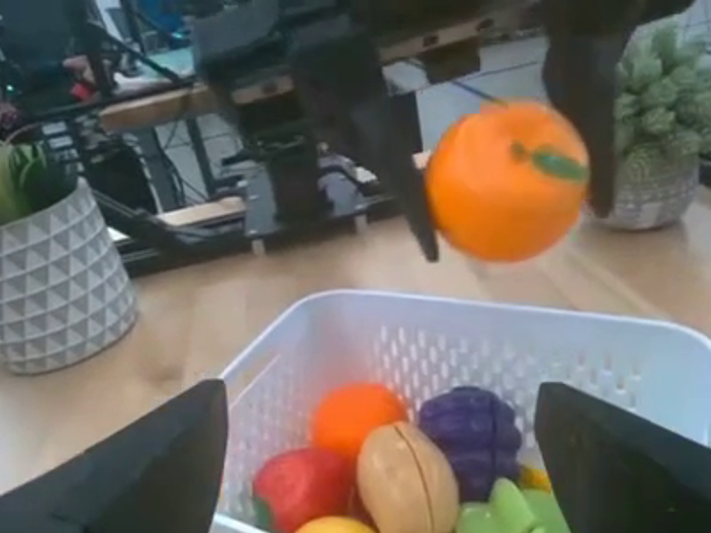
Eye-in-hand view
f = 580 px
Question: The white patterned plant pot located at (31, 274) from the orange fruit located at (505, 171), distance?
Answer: 382 mm

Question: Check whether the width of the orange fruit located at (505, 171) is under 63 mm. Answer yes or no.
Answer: yes

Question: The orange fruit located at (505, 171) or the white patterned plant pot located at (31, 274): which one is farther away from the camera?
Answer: the white patterned plant pot

